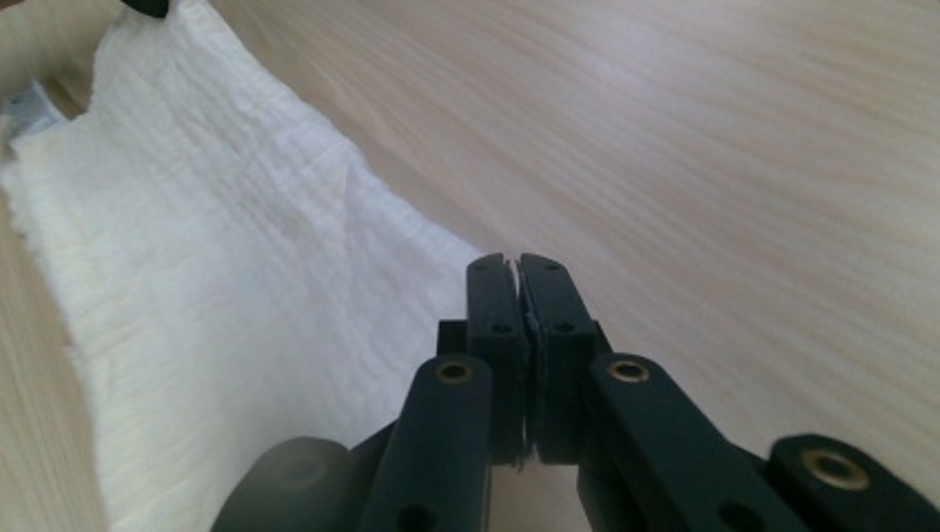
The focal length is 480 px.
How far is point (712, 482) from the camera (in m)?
0.050
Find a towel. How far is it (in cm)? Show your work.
Position in the image: (256, 282)
Edges: (86, 402), (336, 132)
Apparent size = √((336 - 86)² + (402 - 132)²) = 368 px
Physical size ≈ 14.2 cm
Depth = focal length · physical size / apparent size = 480 · 14.2 / 368 = 18.5 cm
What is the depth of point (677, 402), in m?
0.063
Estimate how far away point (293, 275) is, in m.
0.191
